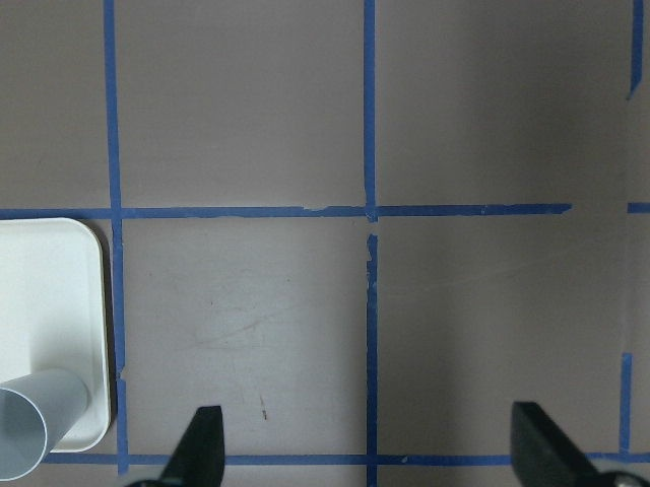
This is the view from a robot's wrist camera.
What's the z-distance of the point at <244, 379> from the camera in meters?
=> 0.453
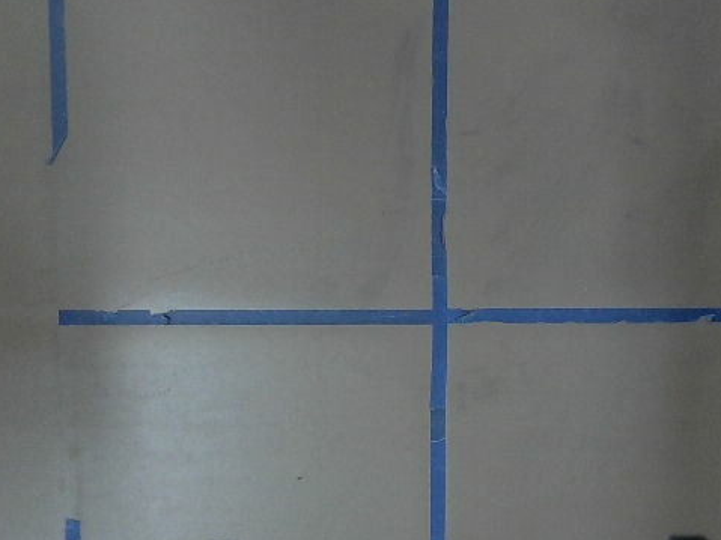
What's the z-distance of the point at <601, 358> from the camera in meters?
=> 0.456
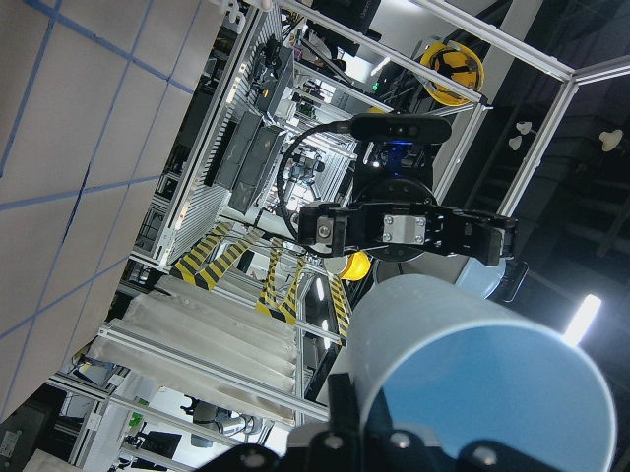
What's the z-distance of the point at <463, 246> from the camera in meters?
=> 0.313
